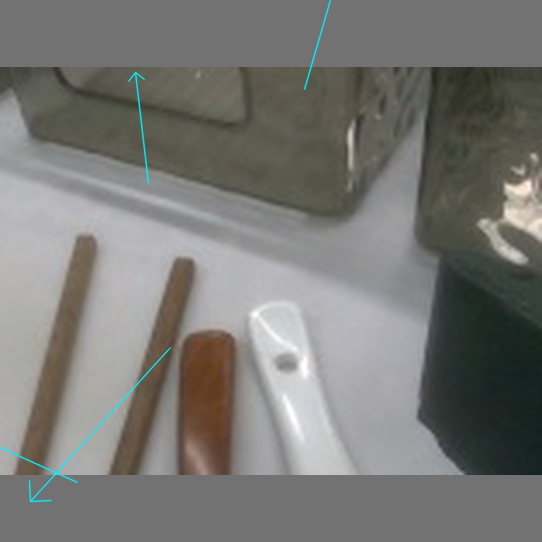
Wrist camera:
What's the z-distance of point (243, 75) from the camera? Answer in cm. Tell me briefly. That's 23.9 centimetres.
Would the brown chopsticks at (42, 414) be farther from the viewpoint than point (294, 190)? no
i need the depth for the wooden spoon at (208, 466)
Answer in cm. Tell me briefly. I'd estimate 19.2 centimetres.
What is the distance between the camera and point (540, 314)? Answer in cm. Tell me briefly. Approximately 8.7 centimetres.
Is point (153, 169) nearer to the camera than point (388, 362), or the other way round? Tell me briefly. I'd say point (388, 362).
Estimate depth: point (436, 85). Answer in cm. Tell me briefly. The camera is 21.4 centimetres from point (436, 85).
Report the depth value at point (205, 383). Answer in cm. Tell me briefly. Around 21.0 centimetres.
